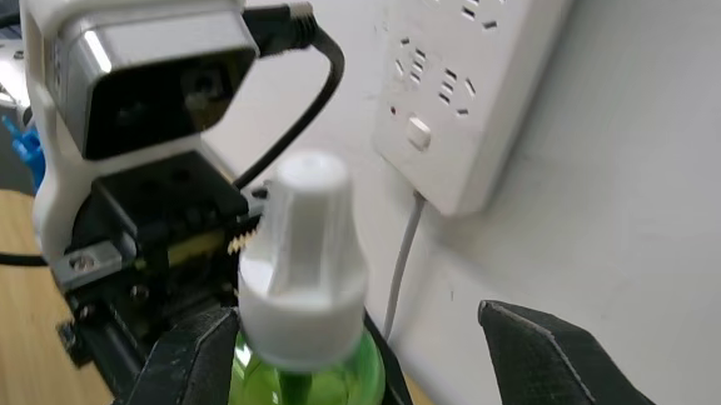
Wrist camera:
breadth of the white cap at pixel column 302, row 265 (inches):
1
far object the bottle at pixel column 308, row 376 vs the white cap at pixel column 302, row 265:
bottle
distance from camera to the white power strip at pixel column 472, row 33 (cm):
21
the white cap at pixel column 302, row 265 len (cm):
5
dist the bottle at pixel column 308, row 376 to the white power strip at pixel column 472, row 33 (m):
0.17
